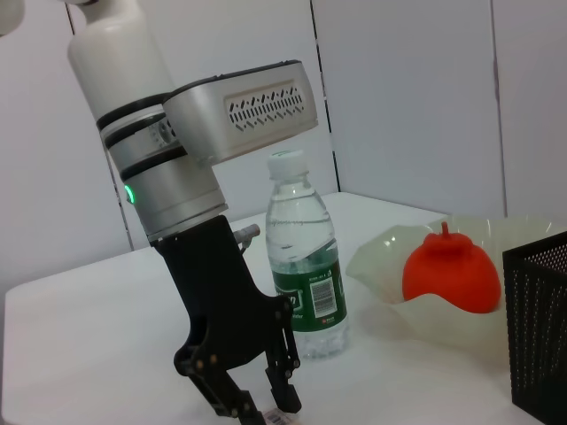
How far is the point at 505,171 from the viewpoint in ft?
2.192

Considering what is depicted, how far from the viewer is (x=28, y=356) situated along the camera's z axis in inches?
22.26

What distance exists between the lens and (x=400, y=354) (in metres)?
0.449

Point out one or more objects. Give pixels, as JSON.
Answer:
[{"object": "eraser", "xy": [273, 414]}]

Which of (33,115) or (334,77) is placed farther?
(334,77)

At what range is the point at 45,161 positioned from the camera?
0.819 metres

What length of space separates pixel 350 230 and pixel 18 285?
511 mm

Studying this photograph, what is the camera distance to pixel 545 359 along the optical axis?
32.6 cm

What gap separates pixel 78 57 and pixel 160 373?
29.5 cm

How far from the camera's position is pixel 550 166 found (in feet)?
1.995

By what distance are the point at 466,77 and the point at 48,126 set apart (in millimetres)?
600

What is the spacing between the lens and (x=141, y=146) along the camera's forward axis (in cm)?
30.1

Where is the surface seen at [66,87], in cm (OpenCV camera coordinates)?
(-33.4, -19.0, 81.1)

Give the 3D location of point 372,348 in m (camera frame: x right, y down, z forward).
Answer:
(0.072, 0.117, 0.465)

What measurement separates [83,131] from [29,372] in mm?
418

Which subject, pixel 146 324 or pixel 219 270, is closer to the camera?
pixel 219 270

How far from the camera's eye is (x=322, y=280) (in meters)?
0.442

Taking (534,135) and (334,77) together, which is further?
(334,77)
